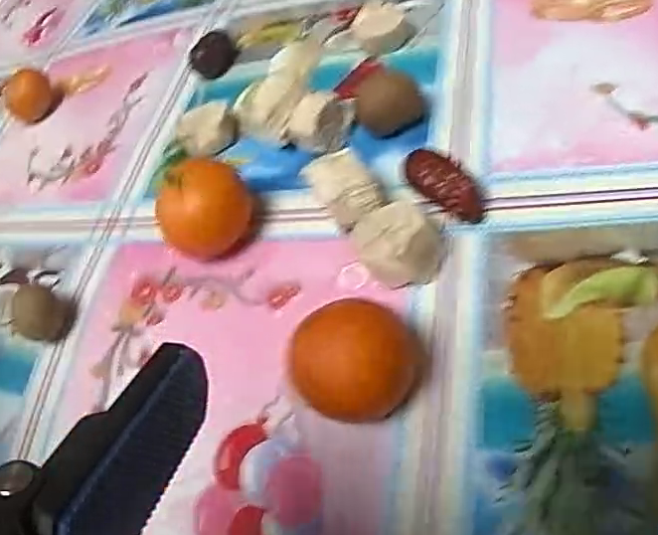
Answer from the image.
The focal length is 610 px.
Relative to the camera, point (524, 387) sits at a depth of 15 cm.
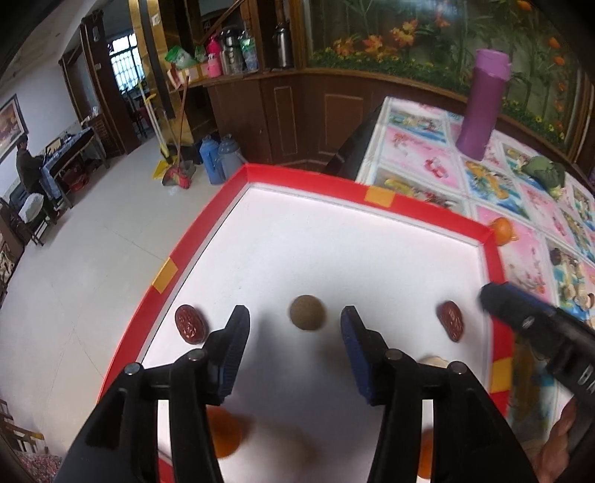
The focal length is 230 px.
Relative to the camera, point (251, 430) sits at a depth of 11 cm.
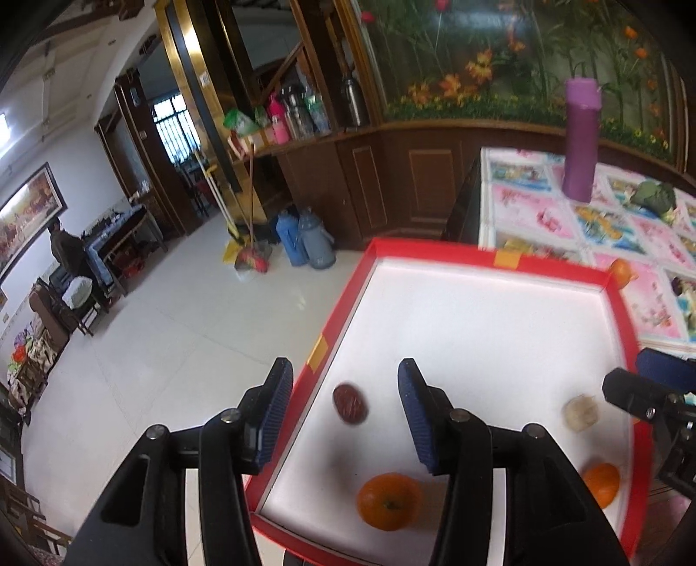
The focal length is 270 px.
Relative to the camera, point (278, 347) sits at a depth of 129 cm.
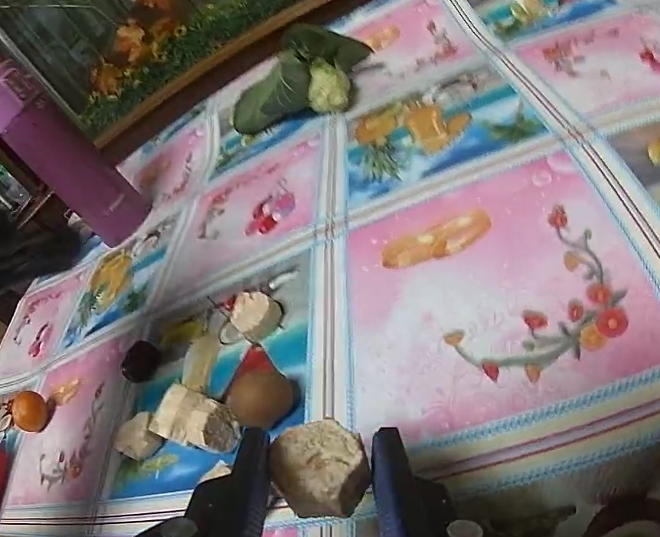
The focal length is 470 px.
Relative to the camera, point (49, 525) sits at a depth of 22 cm.
